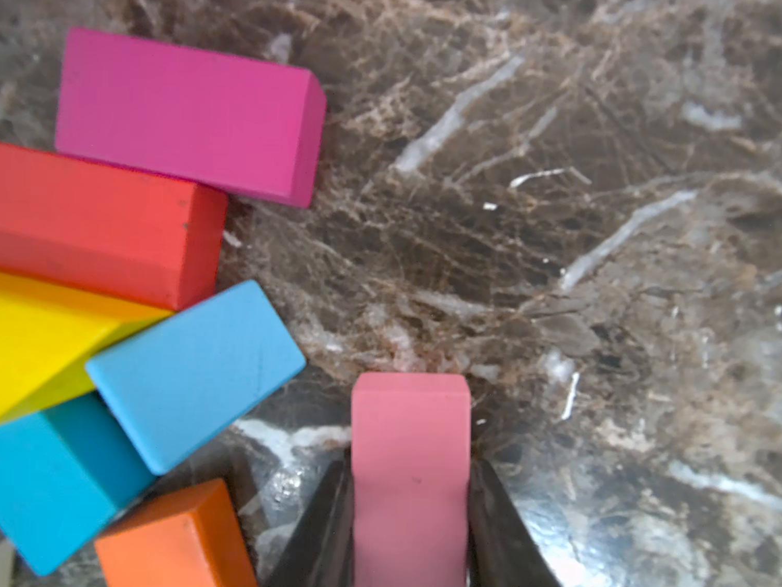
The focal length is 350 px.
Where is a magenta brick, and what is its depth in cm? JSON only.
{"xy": [183, 114], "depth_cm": 8.2}
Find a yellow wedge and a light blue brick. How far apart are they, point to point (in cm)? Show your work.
Yellow wedge: pixel (6, 342), depth ≈ 7.2 cm
Light blue brick: pixel (194, 375), depth ≈ 8.1 cm
Difference across the image ≈ 3.5 cm
Depth difference = 8.1 − 7.2 = 0.9 cm
Distance = √(difference across the image² + depth difference²) = √(3.5² + 0.9²) = 3.6 cm
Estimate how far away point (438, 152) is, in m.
0.094
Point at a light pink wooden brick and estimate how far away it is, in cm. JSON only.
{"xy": [409, 429], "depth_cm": 8.4}
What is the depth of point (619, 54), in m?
0.090
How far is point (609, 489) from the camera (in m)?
0.096
